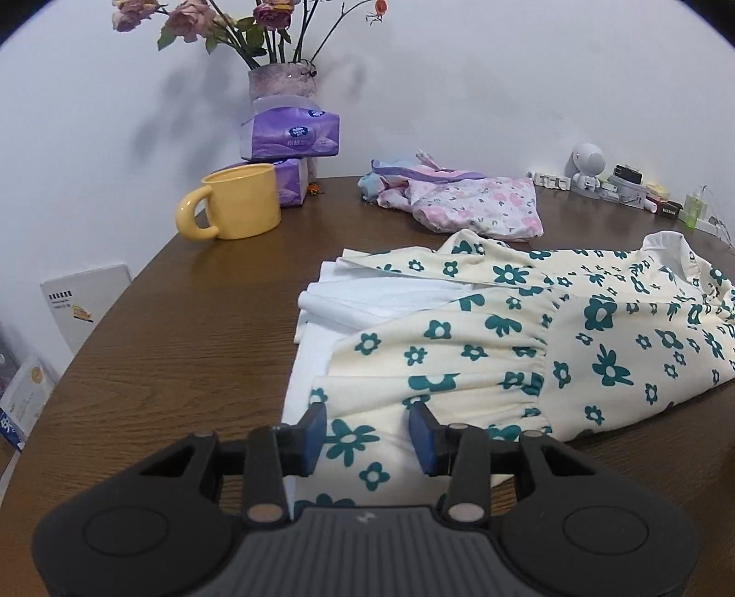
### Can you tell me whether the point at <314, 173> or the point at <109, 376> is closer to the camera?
point at <109, 376>

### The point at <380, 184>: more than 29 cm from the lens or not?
yes

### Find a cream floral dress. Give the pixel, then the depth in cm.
<528, 349>, 19 cm

